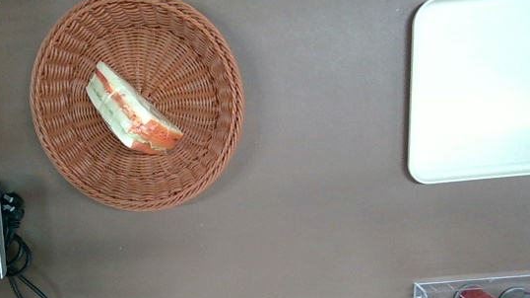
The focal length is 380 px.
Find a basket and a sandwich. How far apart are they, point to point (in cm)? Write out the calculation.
Basket: pixel (196, 173), depth ≈ 56.3 cm
Sandwich: pixel (132, 111), depth ≈ 46.9 cm
Difference across the image ≈ 10.1 cm
Depth difference = 56.3 − 46.9 = 9.4 cm
Distance = √(difference across the image² + depth difference²) = √(10.1² + 9.4²) = 13.8 cm
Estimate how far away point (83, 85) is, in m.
0.559
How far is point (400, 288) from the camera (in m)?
0.648
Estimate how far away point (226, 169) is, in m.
0.599
